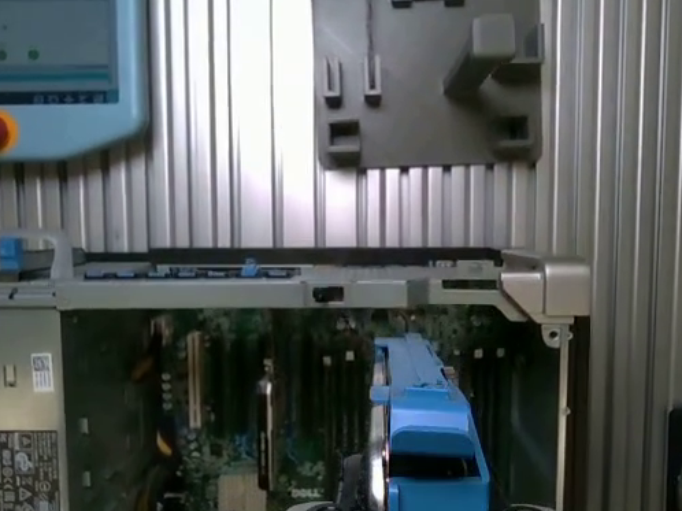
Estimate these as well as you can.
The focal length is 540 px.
From where this photo was taken, how far away is the spot at pixel (471, 329)? [m]

0.490 metres

In this picture, how far from the camera is the spot at pixel (358, 39)? [m]

0.490 metres

Say the depth of the spot at pixel (501, 274). [m]

0.346 metres

Report the point-to-point distance between the spot at pixel (264, 382) and the spot at pixel (633, 508). [m]

0.391 metres

The spot at pixel (264, 382): less than 0.2 metres from camera?

nope

